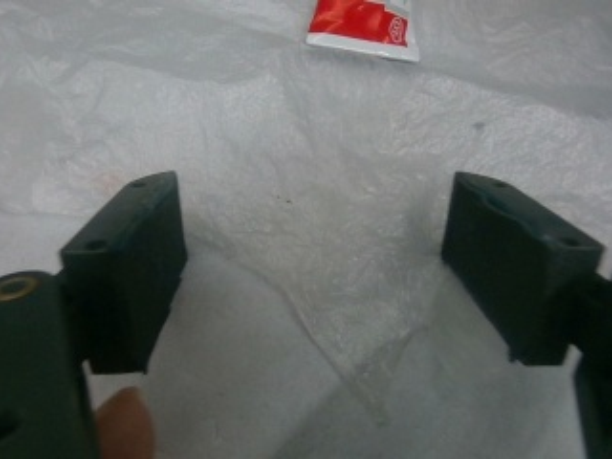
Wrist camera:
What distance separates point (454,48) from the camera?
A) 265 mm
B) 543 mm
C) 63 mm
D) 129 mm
D
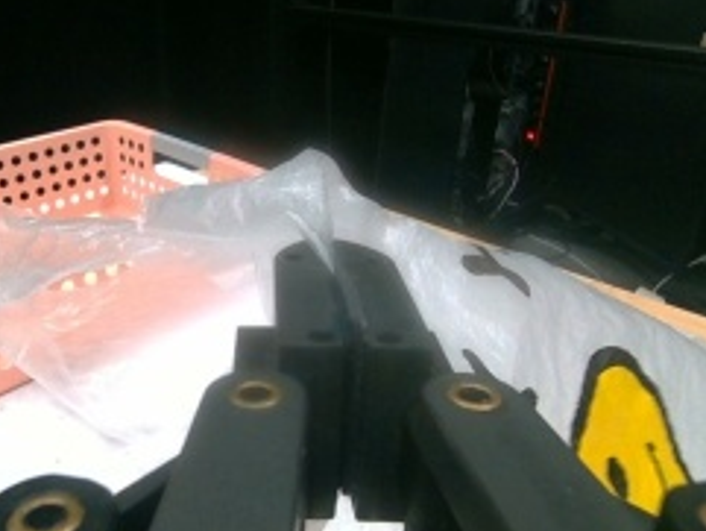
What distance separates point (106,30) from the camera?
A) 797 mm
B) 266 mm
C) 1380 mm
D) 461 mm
C
